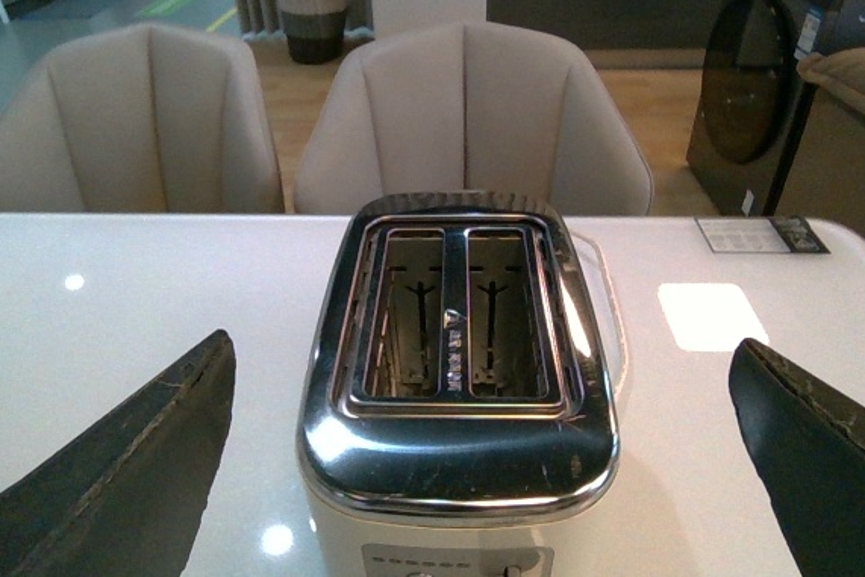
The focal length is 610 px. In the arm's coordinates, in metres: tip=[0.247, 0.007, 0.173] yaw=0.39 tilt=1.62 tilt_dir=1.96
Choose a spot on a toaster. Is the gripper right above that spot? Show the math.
Toaster: pixel (456, 350)
Where the gripper would land: below the image
Gap right in the image ≈ 0.001 m
Gap up in the image ≈ 0.165 m
Image right, in the arm's axes = (cos(yaw), sin(yaw)) = (cos(0.39), sin(0.39)) = (0.925, 0.380)
Image up, in the arm's axes = (-sin(yaw), cos(yaw)) = (-0.380, 0.925)
Move = gap right × image right + gap up × image up = 0.001 × (0.925, 0.380) + 0.165 × (-0.380, 0.925) = (-0.062, 0.153) m
New position = tip + move = (0.247, 0.007) + (-0.062, 0.153) = (0.185, 0.160) m
Distance to move = √((-0.062)² + 0.153²) = 0.165 m
Lined up (within 0.02 m)? 0.165 ≥ 0.02, so no
